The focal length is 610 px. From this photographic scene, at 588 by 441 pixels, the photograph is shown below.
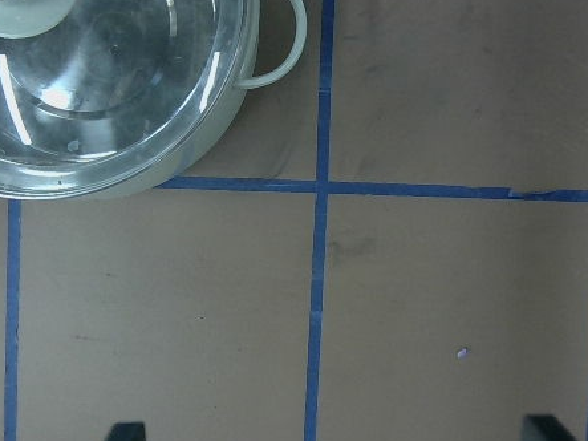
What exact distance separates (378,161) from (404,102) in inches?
2.00

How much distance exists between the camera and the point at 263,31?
479 millimetres

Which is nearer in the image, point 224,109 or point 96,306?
point 224,109

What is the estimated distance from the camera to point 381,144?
1.611 feet

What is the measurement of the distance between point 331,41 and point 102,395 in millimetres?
338

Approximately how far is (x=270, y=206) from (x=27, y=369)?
9.28 inches

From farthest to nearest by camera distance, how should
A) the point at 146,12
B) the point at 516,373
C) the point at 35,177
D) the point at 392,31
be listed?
the point at 516,373, the point at 392,31, the point at 146,12, the point at 35,177

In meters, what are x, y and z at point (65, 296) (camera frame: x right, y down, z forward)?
(-0.183, 0.061, 0.491)

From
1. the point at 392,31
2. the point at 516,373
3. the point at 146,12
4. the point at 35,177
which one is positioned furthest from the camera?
the point at 516,373

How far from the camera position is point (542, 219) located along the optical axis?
503 millimetres

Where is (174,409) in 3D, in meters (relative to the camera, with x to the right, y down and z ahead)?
(-0.097, 0.154, 0.504)

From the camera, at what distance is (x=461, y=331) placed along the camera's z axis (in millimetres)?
508

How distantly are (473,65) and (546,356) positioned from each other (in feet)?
0.81

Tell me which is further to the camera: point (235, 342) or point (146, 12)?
point (235, 342)

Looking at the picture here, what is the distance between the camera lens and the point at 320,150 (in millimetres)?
489

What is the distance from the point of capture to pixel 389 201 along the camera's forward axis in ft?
1.63

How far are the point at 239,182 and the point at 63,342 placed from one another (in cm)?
19.1

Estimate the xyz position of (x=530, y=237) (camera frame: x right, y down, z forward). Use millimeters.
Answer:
(193, 13, 503)

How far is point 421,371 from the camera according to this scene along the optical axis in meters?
0.51

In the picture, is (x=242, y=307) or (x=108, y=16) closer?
(x=108, y=16)

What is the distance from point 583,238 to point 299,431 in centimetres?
28.2

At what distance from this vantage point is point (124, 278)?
19.37 inches

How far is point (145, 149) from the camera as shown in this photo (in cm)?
36.0
